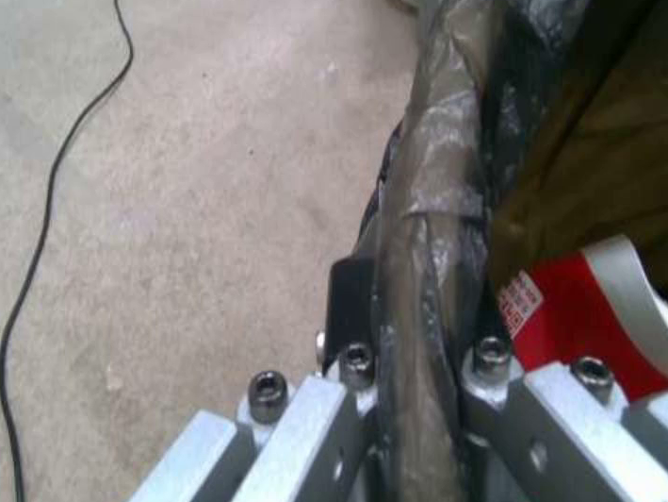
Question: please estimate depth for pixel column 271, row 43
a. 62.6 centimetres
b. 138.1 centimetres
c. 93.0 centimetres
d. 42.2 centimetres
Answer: c. 93.0 centimetres

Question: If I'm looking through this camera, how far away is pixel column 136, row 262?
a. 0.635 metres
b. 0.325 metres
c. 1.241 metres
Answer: a. 0.635 metres

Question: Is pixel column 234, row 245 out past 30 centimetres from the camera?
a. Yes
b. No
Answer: a. Yes

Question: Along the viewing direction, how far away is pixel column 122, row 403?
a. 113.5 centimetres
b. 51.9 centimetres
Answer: b. 51.9 centimetres

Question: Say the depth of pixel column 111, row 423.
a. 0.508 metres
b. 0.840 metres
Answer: a. 0.508 metres

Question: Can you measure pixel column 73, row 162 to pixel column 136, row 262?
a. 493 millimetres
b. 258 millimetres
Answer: b. 258 millimetres

